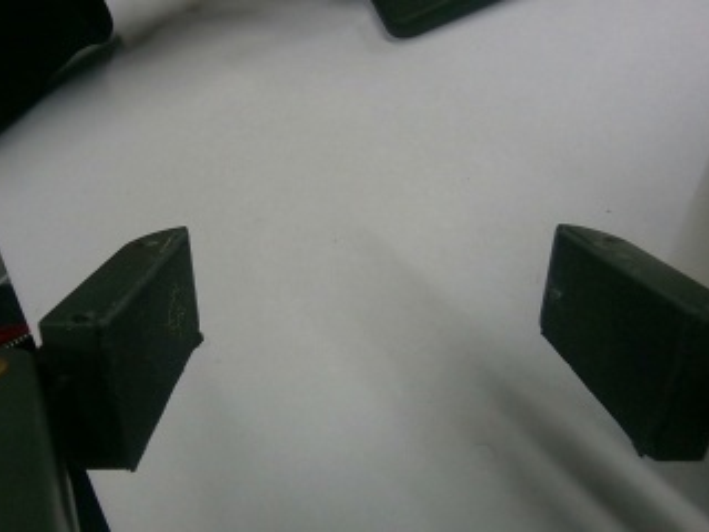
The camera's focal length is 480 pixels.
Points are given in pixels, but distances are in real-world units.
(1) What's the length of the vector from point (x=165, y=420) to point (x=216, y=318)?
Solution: The Euclidean distance from point (x=165, y=420) to point (x=216, y=318) measures 1.6 inches.
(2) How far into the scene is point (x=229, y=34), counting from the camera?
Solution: In this image, the depth of point (x=229, y=34) is roughly 11.2 inches.
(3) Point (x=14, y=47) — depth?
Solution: Relative to the camera, point (x=14, y=47) sits at a depth of 11.0 inches.
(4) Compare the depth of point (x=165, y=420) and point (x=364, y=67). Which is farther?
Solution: Of point (x=165, y=420) and point (x=364, y=67), the one with the larger depth is point (x=364, y=67).
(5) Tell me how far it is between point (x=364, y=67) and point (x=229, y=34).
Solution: The distance from point (x=364, y=67) to point (x=229, y=34) is 4.1 inches.
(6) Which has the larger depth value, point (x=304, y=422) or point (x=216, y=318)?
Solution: Depth comparison of point (x=304, y=422) and point (x=216, y=318): the farther is point (x=216, y=318).
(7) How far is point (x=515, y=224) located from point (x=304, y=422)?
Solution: The distance from point (x=515, y=224) to point (x=304, y=422) is 3.8 inches.
